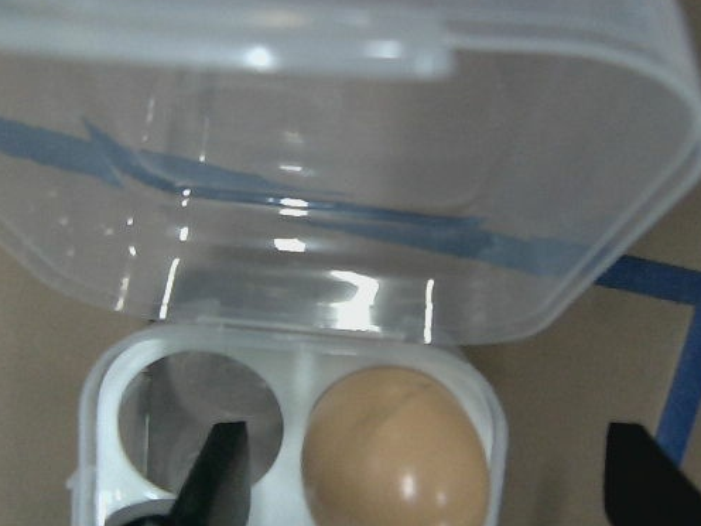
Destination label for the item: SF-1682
Query: Depth estimate for point x=332, y=502, please.
Result: 0.137 metres or so.
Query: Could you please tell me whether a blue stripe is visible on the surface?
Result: Yes, there is.
Query: Camera-to-point x=561, y=330 range?
Result: It's about 0.186 metres away.
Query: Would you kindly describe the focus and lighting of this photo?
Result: The picture is rather soft and dim, with bright reflections on the clear plastic.
Query: For this image, is the egg at x=395, y=465 less than 0.086 metres away from the camera?
Result: no
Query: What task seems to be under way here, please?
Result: Putting an egg in, or taking it out of, a plastic holder
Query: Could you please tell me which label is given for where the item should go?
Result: SF-1682
